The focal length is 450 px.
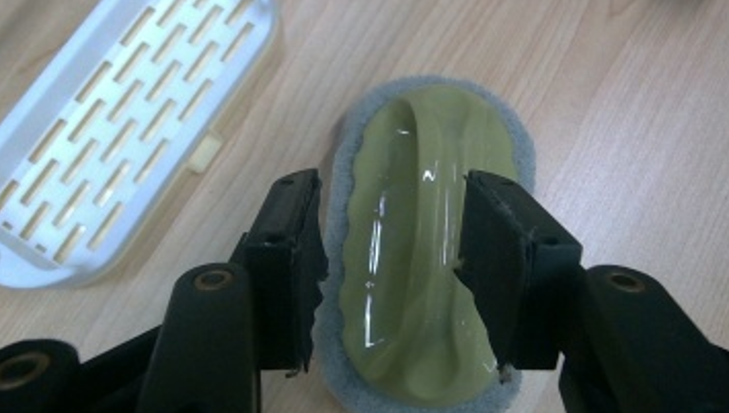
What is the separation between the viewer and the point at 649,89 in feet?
0.65

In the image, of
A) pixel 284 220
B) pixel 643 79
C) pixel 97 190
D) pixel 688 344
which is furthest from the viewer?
pixel 643 79

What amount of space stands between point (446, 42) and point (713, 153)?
0.12 metres

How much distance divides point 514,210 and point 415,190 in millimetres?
66

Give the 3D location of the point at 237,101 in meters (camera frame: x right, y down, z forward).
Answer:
(-0.056, -0.046, 0.193)

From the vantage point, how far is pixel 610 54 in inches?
7.91

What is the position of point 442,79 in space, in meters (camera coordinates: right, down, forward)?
(0.032, -0.053, 0.184)

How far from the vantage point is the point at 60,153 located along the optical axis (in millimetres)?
181

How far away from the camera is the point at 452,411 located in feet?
0.51

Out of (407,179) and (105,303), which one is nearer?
(407,179)

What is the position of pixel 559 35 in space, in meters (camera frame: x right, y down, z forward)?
(0.089, -0.078, 0.202)

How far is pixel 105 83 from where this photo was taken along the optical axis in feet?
0.61

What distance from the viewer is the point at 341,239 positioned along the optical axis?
0.17 meters

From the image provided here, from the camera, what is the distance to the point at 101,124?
0.18 meters

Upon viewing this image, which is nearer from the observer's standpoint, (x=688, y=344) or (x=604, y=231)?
(x=688, y=344)

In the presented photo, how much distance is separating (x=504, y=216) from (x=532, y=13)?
158mm

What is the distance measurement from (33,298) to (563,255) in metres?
0.21

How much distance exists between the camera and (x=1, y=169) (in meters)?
0.17

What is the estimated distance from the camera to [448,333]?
0.14 m

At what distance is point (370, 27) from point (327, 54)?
0.94 inches

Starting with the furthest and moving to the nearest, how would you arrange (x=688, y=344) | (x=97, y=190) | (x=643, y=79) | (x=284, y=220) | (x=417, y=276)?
(x=643, y=79) > (x=97, y=190) > (x=417, y=276) > (x=284, y=220) > (x=688, y=344)

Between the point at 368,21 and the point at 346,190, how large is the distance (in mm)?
87

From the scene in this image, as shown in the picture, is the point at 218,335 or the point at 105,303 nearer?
the point at 218,335
